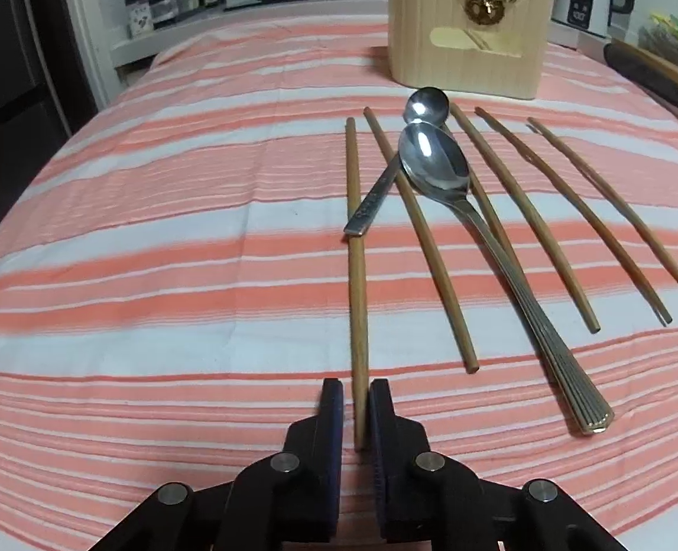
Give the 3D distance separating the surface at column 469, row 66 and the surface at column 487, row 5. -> 69 millimeters
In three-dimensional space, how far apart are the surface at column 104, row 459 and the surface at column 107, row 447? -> 5 millimeters
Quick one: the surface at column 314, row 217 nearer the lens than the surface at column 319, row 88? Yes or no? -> yes
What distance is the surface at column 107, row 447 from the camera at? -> 111 millimeters
